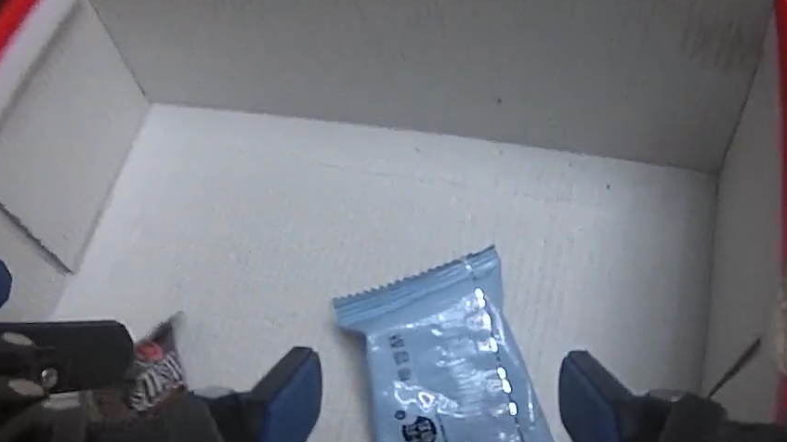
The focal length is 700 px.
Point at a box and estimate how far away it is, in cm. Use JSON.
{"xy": [232, 122], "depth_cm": 32.0}
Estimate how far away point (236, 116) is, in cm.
32.1
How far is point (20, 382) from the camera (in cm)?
12.1
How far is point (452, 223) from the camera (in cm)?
28.0
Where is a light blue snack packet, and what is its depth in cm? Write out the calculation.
Position in the image: (465, 440)
Endpoints: (373, 410), (525, 368)
Size in pixels = √((525 - 373)² + (410 - 368)²) = 158 px
Real size ≈ 5.3 cm
Depth = focal length × real size / size in pixels = 700 × 5.3 / 158 = 23.5 cm
